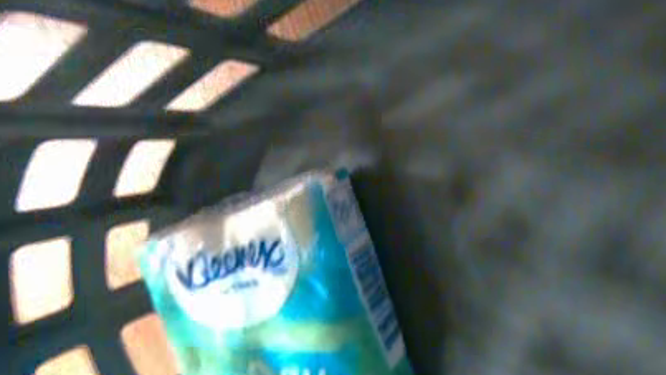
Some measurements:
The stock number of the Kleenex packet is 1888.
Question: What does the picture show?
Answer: A blurry close-up shows a Kleenex packet in teal, green and white inside a dark basket with slotted sides.

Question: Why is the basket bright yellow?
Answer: The basket isn't bright yellow; it is dark, close to black.

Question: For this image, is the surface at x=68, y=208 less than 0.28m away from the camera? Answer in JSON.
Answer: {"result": true}

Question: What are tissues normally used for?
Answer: Wiping or blowing the nose

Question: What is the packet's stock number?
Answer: The packet's stock number is 1888.

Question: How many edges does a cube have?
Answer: Twelve edges

